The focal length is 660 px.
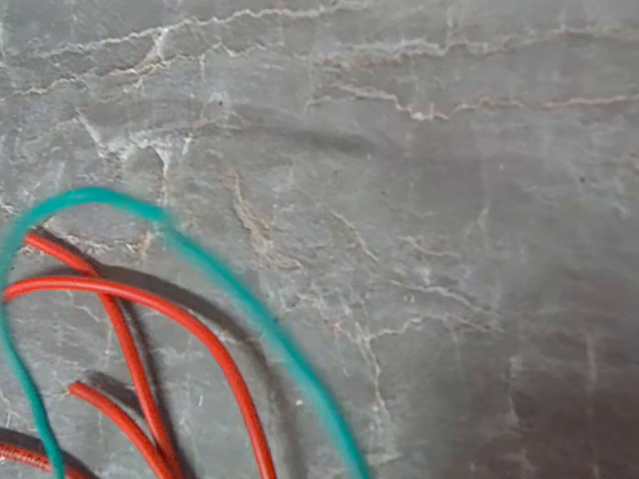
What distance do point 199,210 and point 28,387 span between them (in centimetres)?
6.0

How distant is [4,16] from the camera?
0.656 feet

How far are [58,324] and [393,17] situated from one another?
11.2cm

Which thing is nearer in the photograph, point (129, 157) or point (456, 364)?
point (456, 364)

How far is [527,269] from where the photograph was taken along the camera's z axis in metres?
0.142

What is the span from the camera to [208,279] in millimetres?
161

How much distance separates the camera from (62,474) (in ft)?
0.517

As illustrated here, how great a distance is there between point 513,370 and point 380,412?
0.098 ft

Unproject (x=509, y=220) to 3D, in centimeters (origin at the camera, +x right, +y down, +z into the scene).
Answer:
(4.3, -0.4, 14.5)

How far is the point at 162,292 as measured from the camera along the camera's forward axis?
0.538 feet

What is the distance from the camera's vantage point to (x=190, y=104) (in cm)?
17.5

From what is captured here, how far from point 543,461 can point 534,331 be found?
25 mm

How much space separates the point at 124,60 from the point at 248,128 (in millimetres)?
44

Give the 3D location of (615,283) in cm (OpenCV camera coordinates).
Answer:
(6.2, 0.9, 13.6)

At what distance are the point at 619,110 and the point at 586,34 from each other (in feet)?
0.063

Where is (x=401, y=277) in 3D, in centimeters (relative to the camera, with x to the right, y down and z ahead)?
(1.9, 0.8, 14.9)

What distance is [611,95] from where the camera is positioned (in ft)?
0.478

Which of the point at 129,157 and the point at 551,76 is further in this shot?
the point at 129,157

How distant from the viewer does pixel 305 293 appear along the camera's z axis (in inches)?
6.05

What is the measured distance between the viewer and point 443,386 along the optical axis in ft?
0.461
